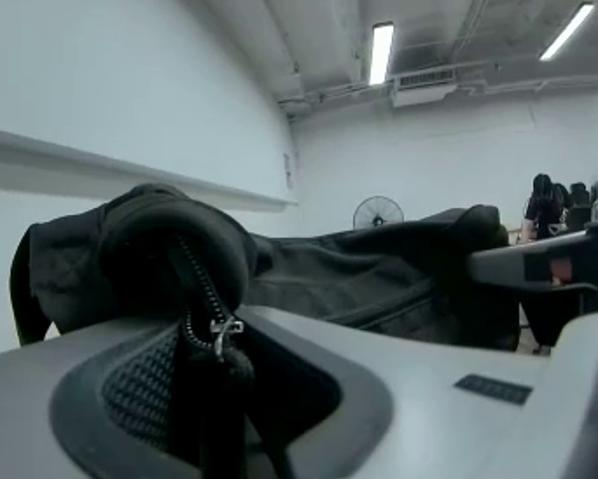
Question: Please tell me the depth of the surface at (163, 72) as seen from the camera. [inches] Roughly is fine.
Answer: Close to 43 inches.

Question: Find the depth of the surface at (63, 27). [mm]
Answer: The surface at (63, 27) sits about 489 millimetres away.

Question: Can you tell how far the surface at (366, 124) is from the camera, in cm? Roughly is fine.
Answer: Looks like 382 centimetres.

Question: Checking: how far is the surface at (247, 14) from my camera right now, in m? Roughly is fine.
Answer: Depth: 1.74 metres.

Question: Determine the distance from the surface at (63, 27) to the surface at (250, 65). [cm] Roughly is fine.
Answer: Close to 228 centimetres.

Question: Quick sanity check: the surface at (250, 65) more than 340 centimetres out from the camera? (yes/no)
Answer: no

